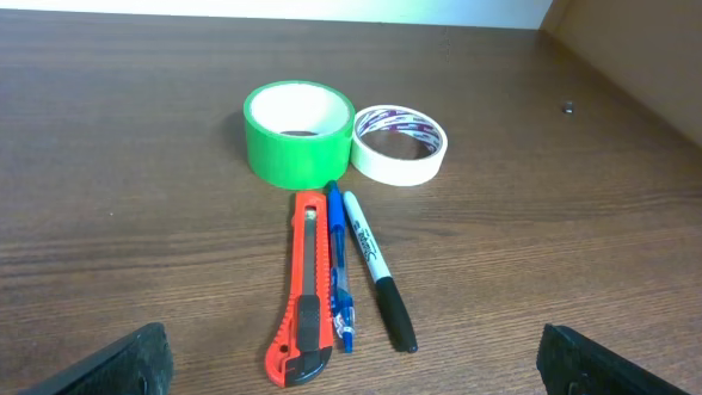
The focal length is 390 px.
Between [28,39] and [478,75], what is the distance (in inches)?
21.07

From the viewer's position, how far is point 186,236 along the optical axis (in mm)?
273

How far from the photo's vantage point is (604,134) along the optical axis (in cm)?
44.8

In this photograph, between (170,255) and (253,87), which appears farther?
(253,87)

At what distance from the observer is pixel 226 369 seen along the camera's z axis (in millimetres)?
213

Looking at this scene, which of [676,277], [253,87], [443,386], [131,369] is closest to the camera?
[131,369]

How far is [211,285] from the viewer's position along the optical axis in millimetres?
248

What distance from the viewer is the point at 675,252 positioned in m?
0.323

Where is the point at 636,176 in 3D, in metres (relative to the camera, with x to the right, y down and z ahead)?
(0.300, -0.023, 0.396)

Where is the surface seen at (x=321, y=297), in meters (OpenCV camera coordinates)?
(-0.018, 0.063, 0.244)

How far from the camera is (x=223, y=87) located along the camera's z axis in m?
0.415

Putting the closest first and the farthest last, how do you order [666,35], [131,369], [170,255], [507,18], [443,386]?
[131,369]
[443,386]
[170,255]
[666,35]
[507,18]

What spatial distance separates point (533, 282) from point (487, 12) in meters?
0.524

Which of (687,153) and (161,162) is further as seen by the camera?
(687,153)

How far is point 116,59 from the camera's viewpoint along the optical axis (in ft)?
1.409

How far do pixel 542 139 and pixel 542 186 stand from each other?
8.7 cm

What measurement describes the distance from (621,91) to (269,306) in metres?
0.574

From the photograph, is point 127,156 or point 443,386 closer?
point 443,386

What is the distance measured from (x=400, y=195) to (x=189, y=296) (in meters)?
0.180

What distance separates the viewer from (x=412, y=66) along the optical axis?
509 mm

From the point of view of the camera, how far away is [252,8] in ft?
1.812

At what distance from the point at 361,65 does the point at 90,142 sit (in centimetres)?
31.0

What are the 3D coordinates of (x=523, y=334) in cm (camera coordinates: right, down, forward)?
(11.4, 9.0, 25.0)
